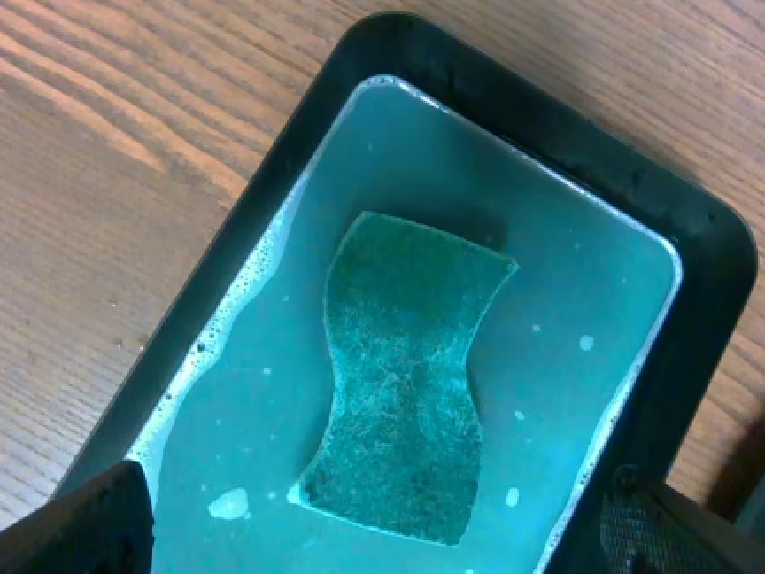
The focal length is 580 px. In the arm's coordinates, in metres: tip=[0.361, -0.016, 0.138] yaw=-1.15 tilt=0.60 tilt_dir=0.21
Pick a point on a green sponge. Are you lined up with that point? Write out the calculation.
Green sponge: at (409, 380)
Spot straight below the gripper: (330, 424)
Gap right in the image ≈ 0.028 m
Gap up in the image ≈ 0.017 m
Image right, in the arm's axes = (cos(yaw), sin(yaw)) = (cos(-1.15), sin(-1.15)) = (0.408, -0.913)
Image up, in the arm's axes = (-sin(yaw), cos(yaw)) = (0.913, 0.408)
Move = gap right * image right + gap up * image up = 0.028 * (0.408, -0.913) + 0.017 * (0.913, 0.408) = (0.027, -0.019) m
Goal = tip + move = (0.361, -0.016) + (0.027, -0.019) = (0.388, -0.035) m
Length of the move = sqrt(0.027^2 + (-0.019)^2) = 0.033 m
Lined up (within 0.02 m)? 0.033 >= 0.02, so no
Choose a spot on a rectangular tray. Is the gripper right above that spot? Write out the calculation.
Rectangular tray: at (693, 264)
Spot straight below the gripper: (330, 424)
Gap right in the image ≈ 0.159 m
Gap up in the image ≈ 0.067 m
Image right, in the arm's axes = (cos(yaw), sin(yaw)) = (cos(-1.15), sin(-1.15)) = (0.408, -0.913)
Image up, in the arm's axes = (-sin(yaw), cos(yaw)) = (0.913, 0.408)
Move = gap right * image right + gap up * image up = 0.159 * (0.408, -0.913) + 0.067 * (0.913, 0.408) = (0.126, -0.118) m
Goal = tip + move = (0.361, -0.016) + (0.126, -0.118) = (0.487, -0.134) m
Length of the move = sqrt(0.126^2 + (-0.118)^2) = 0.173 m
Lined up (within 0.02 m)? 0.173 >= 0.02, so no
